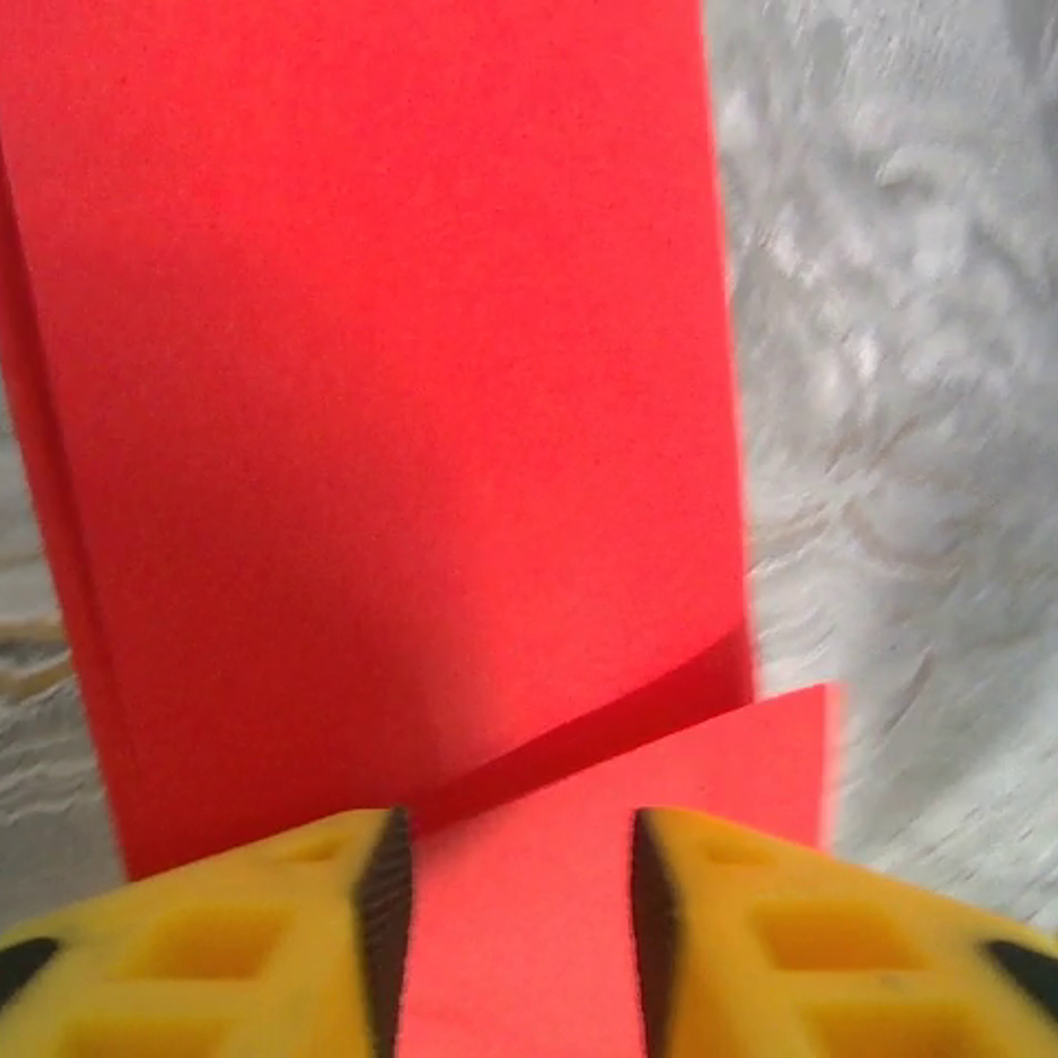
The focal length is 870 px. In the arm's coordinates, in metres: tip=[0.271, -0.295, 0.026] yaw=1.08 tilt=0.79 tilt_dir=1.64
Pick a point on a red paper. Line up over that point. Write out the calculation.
Red paper: at (371, 369)
Spot straight below the gripper: (443, 817)
Gap right in the picture: about -0.010 m
Gap up in the picture: about 0.053 m
Picture right, in the arm's axes = (cos(yaw), sin(yaw)) = (cos(1.08), sin(1.08)) = (0.471, 0.882)
Picture up, in the arm's axes = (-sin(yaw), cos(yaw)) = (-0.882, 0.471)
Move = gap right * picture right + gap up * picture up = -0.010 * (0.471, 0.882) + 0.053 * (-0.882, 0.471) = (-0.051, 0.016) m
New position = tip + move = (0.271, -0.295) + (-0.051, 0.016) = (0.220, -0.279) m
Length of the move = sqrt((-0.051)^2 + 0.016^2) = 0.053 m
Already lined up (within 0.02 m)? 0.053 >= 0.02, so no
